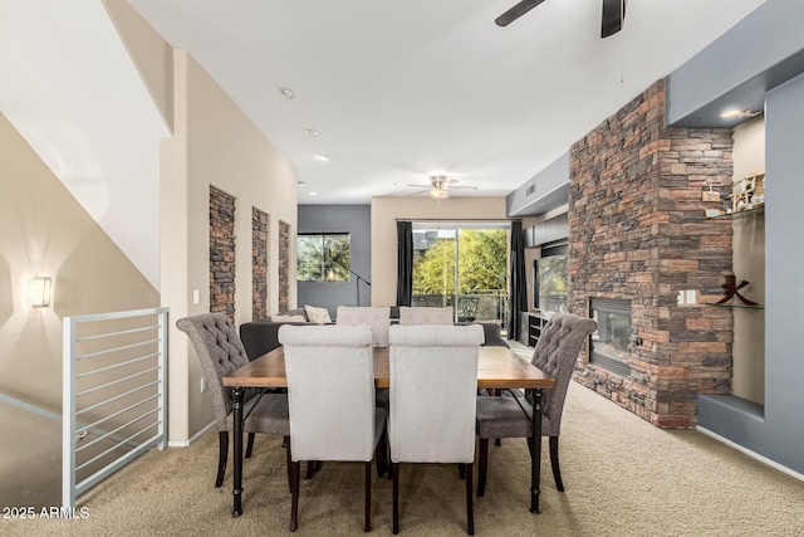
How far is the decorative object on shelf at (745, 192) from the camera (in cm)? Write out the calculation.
Endpoints: (763, 172), (733, 213)
Real size: about 38.9 cm
Apparent size = sqrt((763 - 733)^2 + (213 - 172)^2) = 51 px
Focal length: about 410 px
Depth = focal length * real size / apparent size = 410 * 38.9 / 51 = 312.7 cm
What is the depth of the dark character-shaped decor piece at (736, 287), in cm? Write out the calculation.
Endpoints: (715, 303), (758, 303)
Real size: about 33.4 cm
Apparent size = 758 - 715 = 43 px
Depth = focal length * real size / apparent size = 410 * 33.4 / 43 = 318.5 cm
